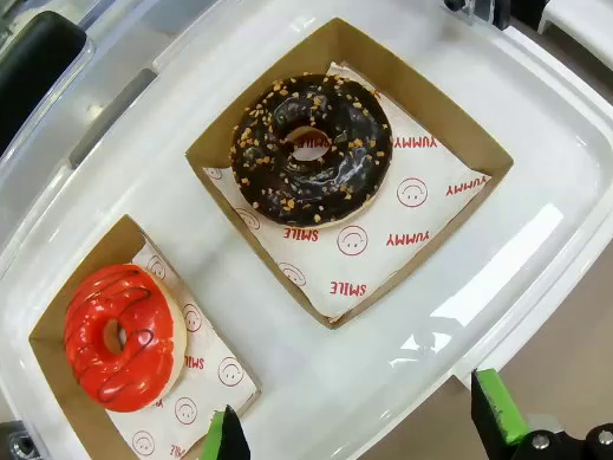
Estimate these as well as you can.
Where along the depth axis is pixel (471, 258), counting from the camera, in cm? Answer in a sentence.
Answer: The distance between the lens and pixel (471, 258) is 23.7 centimetres.
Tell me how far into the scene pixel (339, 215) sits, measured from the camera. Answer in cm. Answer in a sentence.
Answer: Looking through the camera, pixel (339, 215) is about 23.8 centimetres away.
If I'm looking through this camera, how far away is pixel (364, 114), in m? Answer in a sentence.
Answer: From where the picture was taken, pixel (364, 114) is about 0.242 metres away.
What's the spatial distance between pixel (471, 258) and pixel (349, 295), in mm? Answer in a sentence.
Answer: In the real scene, pixel (471, 258) and pixel (349, 295) are separated by 75 millimetres, point to point.
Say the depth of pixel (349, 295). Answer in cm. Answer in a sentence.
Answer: Measured from the camera, pixel (349, 295) is 24.0 centimetres away.
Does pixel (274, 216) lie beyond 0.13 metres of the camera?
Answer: yes
